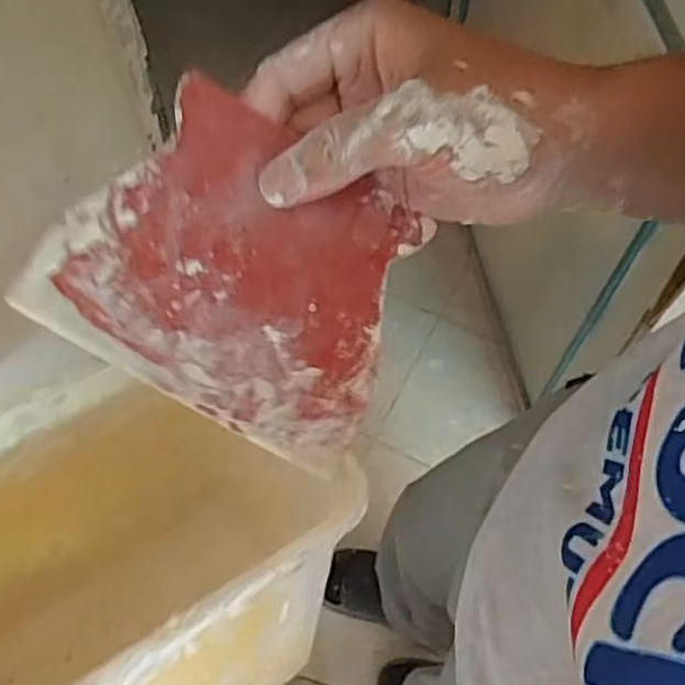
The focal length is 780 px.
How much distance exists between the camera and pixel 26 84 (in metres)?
0.549

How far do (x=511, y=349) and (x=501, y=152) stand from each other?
4.654ft

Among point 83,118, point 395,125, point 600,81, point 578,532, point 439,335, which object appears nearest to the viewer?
point 395,125

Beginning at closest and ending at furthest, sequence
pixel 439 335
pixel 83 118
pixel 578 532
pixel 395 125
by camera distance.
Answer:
pixel 395 125
pixel 578 532
pixel 83 118
pixel 439 335

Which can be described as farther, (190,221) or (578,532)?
(578,532)

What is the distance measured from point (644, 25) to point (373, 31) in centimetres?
76.3

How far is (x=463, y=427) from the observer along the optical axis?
157.7cm

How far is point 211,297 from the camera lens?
279mm

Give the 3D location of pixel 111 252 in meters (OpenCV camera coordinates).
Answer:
(-0.081, -0.032, 0.276)

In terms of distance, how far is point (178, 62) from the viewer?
1596 millimetres

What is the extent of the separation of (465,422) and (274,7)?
0.872 meters

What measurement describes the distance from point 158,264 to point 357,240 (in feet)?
0.241

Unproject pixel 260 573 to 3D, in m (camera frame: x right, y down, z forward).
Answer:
(-0.025, 0.071, 0.237)

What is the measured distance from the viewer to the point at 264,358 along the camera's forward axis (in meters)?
0.276

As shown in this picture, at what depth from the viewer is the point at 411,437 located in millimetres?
1547

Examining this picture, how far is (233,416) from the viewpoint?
0.268 metres

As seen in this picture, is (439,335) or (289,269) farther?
(439,335)

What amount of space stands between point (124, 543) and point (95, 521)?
0.022 metres

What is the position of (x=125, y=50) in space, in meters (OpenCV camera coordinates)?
(-0.176, -0.238, 0.645)

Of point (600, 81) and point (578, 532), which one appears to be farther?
point (578, 532)

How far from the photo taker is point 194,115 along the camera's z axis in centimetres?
29.1

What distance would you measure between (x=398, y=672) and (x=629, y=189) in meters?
1.227

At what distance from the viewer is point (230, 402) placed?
0.269 metres
